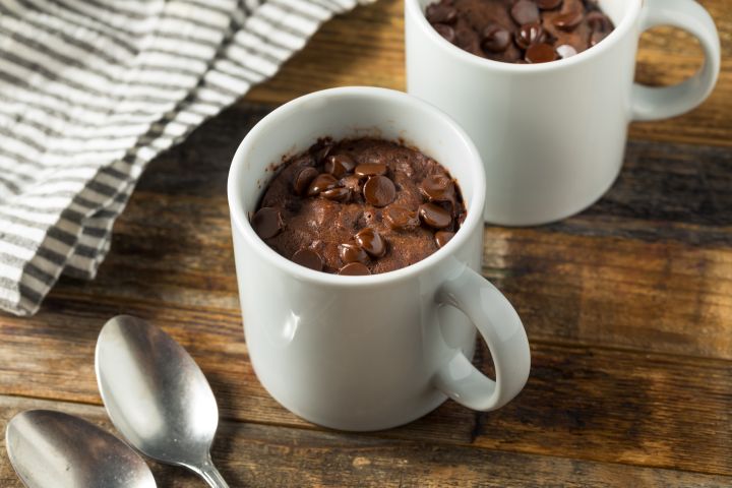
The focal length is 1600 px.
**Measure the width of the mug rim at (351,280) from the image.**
8.4 cm.

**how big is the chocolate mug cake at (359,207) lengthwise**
7.2 cm.

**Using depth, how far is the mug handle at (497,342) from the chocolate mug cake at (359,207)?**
7.3 cm.

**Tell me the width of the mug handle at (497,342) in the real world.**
3.0 cm.

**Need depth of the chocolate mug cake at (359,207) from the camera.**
54.6 cm.

